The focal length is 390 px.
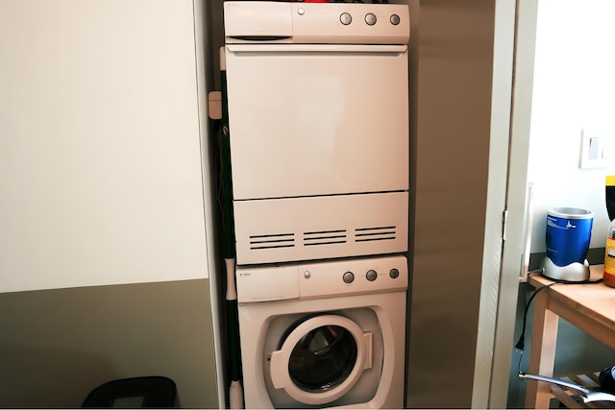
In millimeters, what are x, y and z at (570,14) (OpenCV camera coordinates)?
(887, -642, 1307)

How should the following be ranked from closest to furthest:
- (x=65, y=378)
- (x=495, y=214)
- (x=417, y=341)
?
(x=495, y=214) → (x=65, y=378) → (x=417, y=341)

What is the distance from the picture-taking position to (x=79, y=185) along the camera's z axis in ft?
3.85

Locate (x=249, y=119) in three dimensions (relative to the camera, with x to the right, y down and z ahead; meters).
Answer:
(-0.21, -0.31, 1.39)

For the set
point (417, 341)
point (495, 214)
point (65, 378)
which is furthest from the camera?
point (417, 341)

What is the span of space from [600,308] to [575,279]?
0.21 meters

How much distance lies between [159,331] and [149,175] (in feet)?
1.69

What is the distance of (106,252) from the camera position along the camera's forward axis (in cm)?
122

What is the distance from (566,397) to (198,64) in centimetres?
162

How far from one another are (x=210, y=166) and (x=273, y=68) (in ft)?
1.48

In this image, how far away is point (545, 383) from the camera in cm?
136

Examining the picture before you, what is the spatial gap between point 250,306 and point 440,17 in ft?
3.96

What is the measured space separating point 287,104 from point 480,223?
2.51ft

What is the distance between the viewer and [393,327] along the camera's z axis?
5.24 ft

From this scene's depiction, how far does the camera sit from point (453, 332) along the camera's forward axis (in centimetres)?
127

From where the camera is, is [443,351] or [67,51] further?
[443,351]

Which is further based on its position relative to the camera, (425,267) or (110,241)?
(425,267)

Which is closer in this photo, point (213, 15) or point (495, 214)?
point (495, 214)

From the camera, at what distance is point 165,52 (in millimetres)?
1142

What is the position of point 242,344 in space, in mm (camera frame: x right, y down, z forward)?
(-252, 542, 1506)

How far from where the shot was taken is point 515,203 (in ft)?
3.48

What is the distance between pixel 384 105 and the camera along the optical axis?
4.80ft

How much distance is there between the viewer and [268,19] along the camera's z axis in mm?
1333
